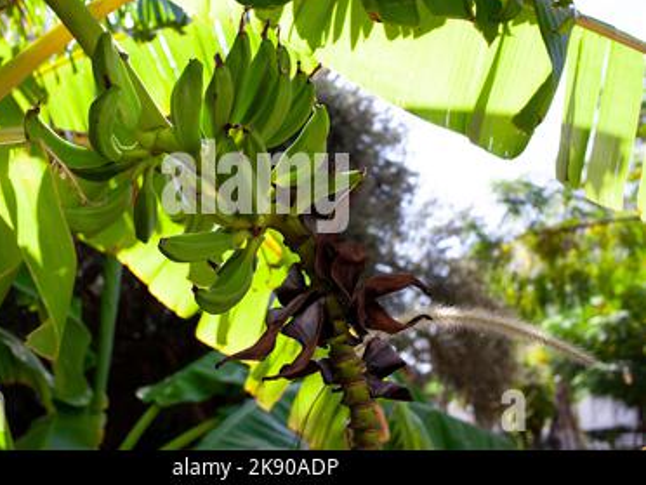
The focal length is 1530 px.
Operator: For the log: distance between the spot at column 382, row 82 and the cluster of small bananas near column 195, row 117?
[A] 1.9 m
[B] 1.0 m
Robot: B
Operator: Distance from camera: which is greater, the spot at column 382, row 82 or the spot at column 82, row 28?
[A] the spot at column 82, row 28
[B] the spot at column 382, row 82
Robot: B
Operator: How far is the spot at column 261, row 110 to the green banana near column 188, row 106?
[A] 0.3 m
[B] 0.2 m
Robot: B
